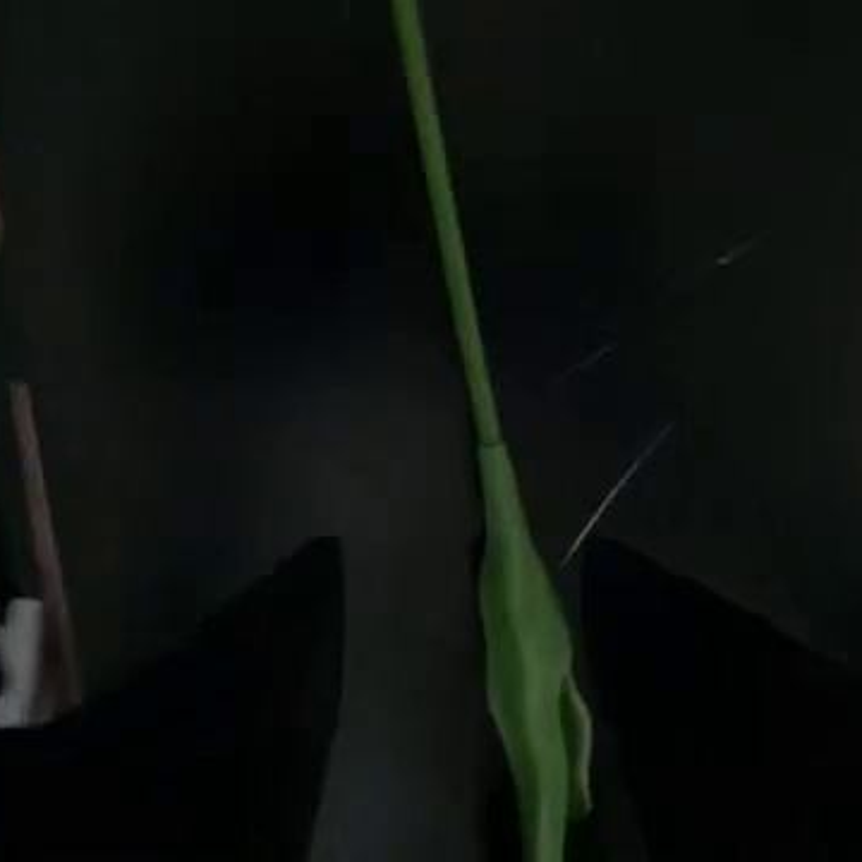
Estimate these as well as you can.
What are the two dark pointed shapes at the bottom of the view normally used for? They look like gripper fingers, which are normally used for grasping and holding things.
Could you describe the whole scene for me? The view is dim, with a long green stem running from the top down to the bottom over a dark background. Two black pointed fingers reach in from the lower corners, on either side of the stem's thicker part. A few thin pale streaks show on the right, and a whitish object and a brownish strip are partly visible at the left edge.
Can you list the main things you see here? Green stem, two black gripper fingers, dark surface, thin light streaks, partial pale object
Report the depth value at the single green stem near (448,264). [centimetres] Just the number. 15
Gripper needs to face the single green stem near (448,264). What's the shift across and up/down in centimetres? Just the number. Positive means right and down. 0, -3
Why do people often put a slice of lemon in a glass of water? It gives the water a fresh, slightly tangy flavor.
